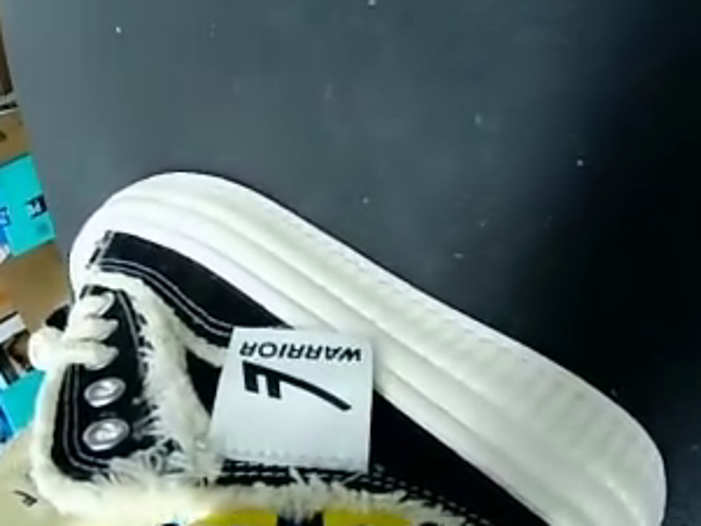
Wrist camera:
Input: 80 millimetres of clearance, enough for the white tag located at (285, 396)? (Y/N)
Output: Y
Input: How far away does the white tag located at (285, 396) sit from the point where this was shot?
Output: About 4.3 inches
